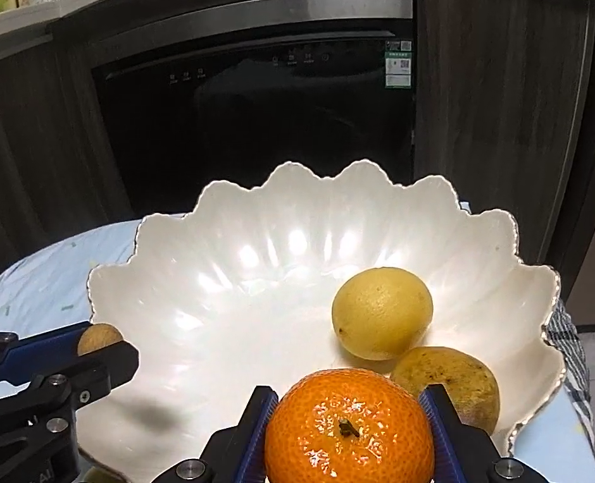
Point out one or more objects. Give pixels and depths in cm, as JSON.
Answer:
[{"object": "bright orange mandarin", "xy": [349, 449], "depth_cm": 7.8}]

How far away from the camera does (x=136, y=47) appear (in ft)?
1.996

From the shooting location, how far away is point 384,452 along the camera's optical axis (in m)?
0.078

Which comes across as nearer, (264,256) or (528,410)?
(528,410)

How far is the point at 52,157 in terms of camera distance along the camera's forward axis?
608 millimetres

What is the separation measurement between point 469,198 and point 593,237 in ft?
0.876

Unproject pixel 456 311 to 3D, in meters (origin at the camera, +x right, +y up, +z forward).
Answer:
(0.105, -0.045, 0.239)

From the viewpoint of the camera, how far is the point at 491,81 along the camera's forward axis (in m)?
0.583

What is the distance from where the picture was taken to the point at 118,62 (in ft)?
2.052

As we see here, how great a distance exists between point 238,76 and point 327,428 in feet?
2.159

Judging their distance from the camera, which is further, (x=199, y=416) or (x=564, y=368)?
(x=199, y=416)

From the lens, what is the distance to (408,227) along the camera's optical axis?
0.955ft

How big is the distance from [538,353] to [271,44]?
61.1 cm

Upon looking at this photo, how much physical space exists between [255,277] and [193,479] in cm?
23.9

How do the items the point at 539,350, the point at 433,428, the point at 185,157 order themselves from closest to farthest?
the point at 433,428, the point at 539,350, the point at 185,157

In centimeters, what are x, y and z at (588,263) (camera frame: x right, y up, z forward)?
(58.7, -2.7, 63.3)

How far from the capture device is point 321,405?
3.48 inches

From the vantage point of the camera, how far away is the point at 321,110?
66.3 centimetres
